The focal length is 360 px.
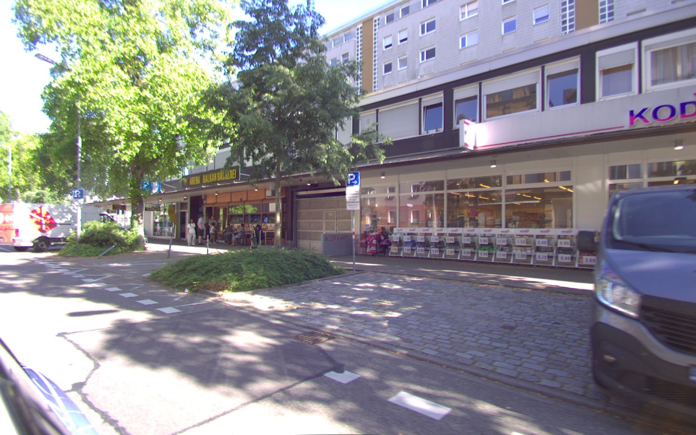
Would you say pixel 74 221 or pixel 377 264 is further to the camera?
pixel 74 221

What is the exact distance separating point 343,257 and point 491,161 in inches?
276

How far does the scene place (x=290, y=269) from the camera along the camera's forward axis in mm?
8892

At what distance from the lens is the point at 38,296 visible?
24.5ft

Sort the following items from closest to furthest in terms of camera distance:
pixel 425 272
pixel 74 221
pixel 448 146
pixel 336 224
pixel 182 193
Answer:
1. pixel 425 272
2. pixel 448 146
3. pixel 336 224
4. pixel 74 221
5. pixel 182 193

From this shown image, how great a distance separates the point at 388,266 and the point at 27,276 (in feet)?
35.0

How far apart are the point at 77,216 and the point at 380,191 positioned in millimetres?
17810

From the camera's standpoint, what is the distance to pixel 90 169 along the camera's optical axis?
73.2ft

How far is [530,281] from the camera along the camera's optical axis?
8.68 metres

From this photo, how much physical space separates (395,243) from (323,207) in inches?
310

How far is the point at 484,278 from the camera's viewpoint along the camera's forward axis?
30.0 feet

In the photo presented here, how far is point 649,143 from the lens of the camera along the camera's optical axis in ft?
31.3

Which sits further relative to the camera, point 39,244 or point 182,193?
point 182,193

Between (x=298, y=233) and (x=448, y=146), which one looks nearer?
(x=448, y=146)

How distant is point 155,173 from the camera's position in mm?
22402

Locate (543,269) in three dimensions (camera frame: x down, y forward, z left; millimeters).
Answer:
(1569, 10906, -6065)

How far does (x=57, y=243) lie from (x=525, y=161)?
23.7 metres

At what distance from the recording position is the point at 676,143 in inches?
379

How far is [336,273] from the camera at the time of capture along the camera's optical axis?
10.2 meters

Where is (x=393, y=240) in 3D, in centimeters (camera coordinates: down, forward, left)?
(97, 1479, -209)

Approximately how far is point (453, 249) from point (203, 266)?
863 centimetres

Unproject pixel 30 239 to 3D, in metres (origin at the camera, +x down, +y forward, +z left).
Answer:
(1.16, 19.01, 16.41)

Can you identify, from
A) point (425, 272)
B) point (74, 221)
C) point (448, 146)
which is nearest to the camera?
point (425, 272)
